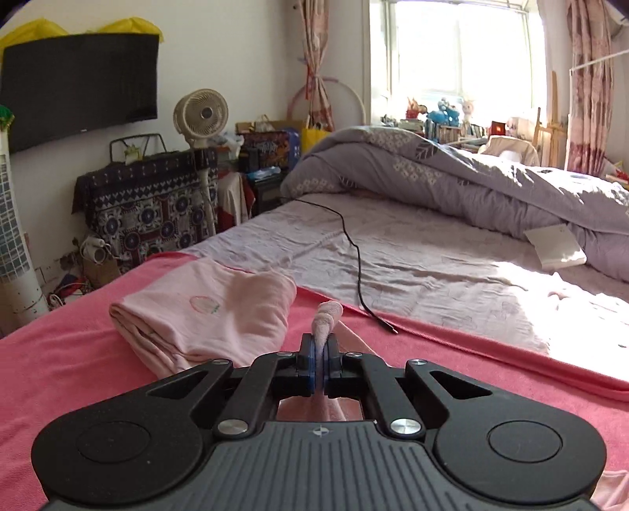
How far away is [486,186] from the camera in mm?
699

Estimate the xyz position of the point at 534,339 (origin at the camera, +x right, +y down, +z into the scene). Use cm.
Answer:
(30.7, 9.8, 33.4)

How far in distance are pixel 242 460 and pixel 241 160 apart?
183.6 cm

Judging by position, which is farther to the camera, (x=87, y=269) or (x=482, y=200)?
(x=87, y=269)

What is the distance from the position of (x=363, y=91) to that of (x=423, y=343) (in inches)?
91.78

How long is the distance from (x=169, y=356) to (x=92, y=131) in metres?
1.44

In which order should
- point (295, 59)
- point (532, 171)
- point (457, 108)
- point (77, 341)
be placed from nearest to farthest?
point (77, 341) → point (532, 171) → point (295, 59) → point (457, 108)

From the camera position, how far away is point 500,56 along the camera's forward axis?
1820mm

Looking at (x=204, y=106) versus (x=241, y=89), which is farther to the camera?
(x=241, y=89)

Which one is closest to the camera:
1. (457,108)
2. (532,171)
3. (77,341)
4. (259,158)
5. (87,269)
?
(77,341)

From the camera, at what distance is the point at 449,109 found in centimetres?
232.1

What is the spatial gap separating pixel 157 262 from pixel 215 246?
12.4cm

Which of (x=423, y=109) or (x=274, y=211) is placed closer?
(x=274, y=211)

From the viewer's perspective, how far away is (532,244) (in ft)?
1.90

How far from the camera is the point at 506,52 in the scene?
5.795ft

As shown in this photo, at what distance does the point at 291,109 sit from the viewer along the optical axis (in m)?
2.33

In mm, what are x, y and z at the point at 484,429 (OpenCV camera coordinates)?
(34, 33, 48)

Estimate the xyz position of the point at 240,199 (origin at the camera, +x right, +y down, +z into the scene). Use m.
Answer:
(-0.480, -0.431, 1.686)

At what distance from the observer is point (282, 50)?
79.75 inches

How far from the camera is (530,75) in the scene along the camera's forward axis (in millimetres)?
1746

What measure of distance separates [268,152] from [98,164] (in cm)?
111.0

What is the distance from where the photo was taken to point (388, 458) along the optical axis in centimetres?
4.4

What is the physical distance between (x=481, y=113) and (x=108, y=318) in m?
3.08
